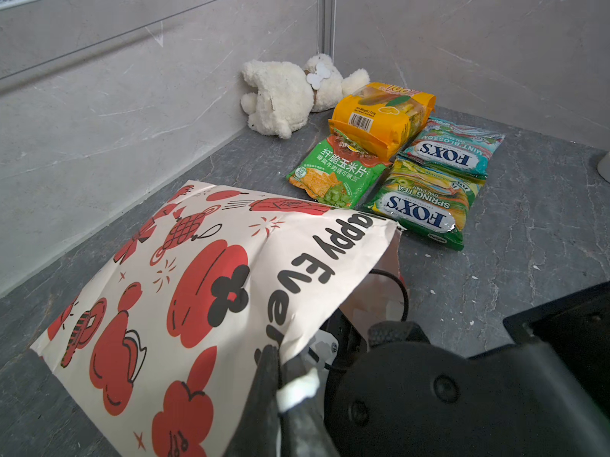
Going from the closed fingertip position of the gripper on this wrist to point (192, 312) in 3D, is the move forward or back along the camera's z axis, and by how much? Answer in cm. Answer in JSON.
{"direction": "forward", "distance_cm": 3.2}

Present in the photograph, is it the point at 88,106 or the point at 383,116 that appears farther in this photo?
the point at 383,116

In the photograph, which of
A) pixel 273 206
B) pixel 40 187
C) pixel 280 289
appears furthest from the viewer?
pixel 40 187

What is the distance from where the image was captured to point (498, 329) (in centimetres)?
31.5

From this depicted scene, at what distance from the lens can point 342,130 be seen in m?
0.499

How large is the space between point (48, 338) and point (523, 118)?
0.819 m

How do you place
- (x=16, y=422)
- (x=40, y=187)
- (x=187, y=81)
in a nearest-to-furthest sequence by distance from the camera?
(x=16, y=422) < (x=40, y=187) < (x=187, y=81)

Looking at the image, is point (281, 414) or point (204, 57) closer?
point (281, 414)

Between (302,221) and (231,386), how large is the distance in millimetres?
79

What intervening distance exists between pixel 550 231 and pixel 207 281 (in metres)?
0.469

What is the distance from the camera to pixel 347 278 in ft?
0.365

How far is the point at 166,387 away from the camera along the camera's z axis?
117 mm

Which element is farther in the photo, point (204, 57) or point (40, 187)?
point (204, 57)

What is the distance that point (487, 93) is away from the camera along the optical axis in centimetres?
58.5

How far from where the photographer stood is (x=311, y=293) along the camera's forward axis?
0.104m

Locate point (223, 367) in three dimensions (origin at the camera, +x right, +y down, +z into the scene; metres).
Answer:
(-0.036, 0.056, 0.110)

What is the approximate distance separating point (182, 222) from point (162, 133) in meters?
0.367

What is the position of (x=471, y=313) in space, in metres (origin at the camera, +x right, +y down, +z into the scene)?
(0.194, 0.093, 0.326)

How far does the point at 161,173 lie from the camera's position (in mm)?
490

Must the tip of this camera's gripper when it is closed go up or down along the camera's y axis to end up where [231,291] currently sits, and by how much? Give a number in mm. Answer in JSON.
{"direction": "up", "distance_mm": 18}

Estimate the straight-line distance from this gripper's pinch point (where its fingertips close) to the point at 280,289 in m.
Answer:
0.026

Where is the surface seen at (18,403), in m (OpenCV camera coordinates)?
(-0.328, 0.187, 0.272)

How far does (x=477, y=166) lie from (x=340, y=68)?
1.614 ft

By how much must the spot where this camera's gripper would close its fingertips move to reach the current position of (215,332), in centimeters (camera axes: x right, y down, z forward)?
(-3.2, -0.2, 2.2)

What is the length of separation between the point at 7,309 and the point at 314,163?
50.7cm

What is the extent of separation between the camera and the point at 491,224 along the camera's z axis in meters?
0.401

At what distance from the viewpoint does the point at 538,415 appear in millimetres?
65
